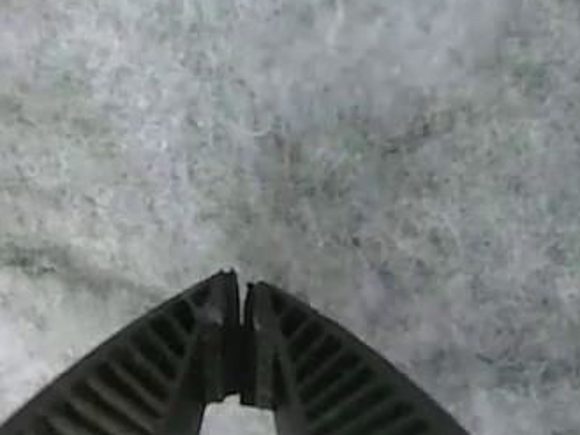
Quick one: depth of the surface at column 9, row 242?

12.9 cm

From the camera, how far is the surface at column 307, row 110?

12.1 cm

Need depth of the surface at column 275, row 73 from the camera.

12.0 cm

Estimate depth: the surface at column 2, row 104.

12.5 cm

